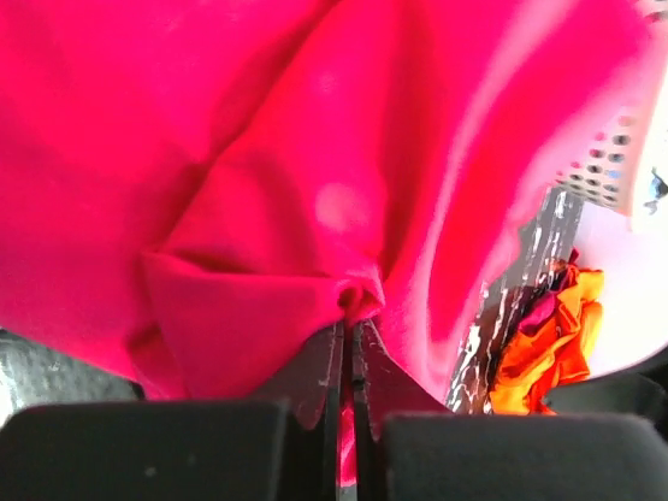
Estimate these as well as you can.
### Estimate the camera's range to point 300,289. I need it in m. A rough figure will do.
0.12

### Point 72,381 is how far from the camera in m? A rough figure will do.
0.14

### Which would the camera see as farther away: point 472,407 or point 238,266?
point 472,407

### Say the depth of point 472,9. I need it in m. A rough figure will do.
0.13

### How far from the camera would you say point 358,90 is in m? A rough figure will do.
0.14

### From the viewpoint of this shot, is point 72,314 under 0.06 m away?
no

### How far does point 72,314 sit from point 300,289 in m? A rough figure will do.
0.06

